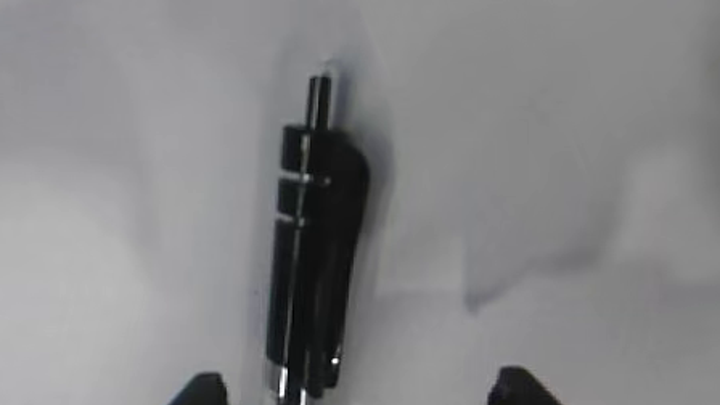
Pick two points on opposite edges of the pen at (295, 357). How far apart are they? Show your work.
True size ≈ 1.3 cm
Endpoints: (265, 355), (339, 360)
Size in the image = sqrt((339 - 265)^2 + (360 - 355)^2) = 74 px
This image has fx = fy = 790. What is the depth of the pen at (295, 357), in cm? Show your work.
Depth = focal length * true size / size in the image = 790 * 1.3 / 74 = 13.9 cm
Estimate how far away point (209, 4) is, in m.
0.135
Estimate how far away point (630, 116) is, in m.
0.143
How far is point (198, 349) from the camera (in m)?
0.148
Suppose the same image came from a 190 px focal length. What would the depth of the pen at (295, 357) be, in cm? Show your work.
Depth = focal length * true size / size in the image = 190 * 1.3 / 74 = 3.3 cm
